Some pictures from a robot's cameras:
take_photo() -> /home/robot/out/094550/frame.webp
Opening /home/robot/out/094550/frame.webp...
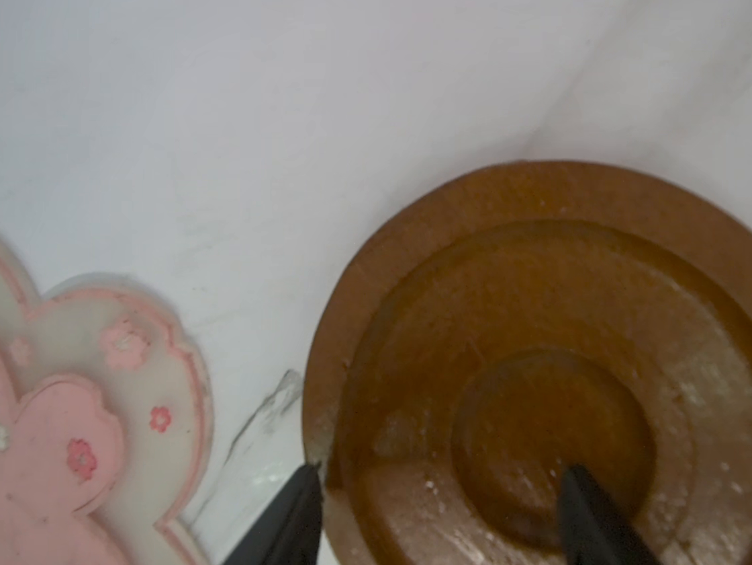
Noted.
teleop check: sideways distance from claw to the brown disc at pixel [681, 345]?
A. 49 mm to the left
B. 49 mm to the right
B
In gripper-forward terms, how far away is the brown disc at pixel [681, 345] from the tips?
7 mm
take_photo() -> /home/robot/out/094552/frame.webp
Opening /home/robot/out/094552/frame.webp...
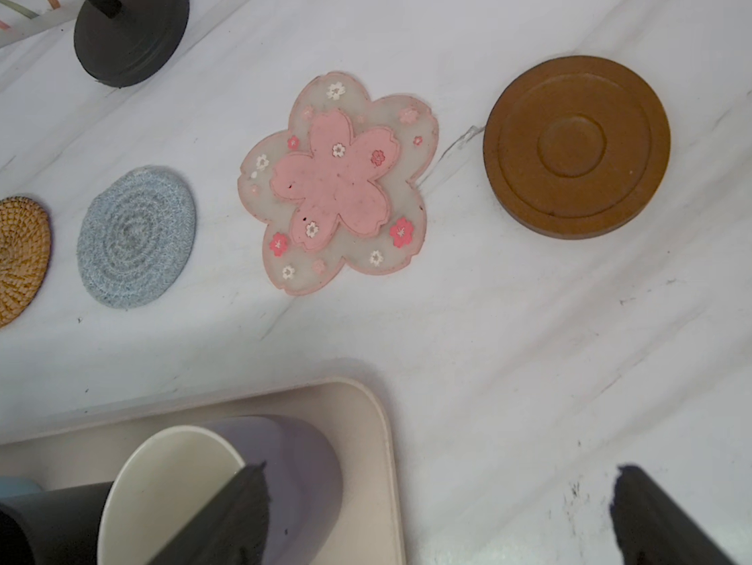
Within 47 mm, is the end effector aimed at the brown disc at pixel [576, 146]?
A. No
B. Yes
A
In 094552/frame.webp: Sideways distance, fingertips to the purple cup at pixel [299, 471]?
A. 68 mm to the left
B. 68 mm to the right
A
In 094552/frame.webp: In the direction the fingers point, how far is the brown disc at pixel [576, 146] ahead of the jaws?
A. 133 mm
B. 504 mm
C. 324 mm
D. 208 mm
D
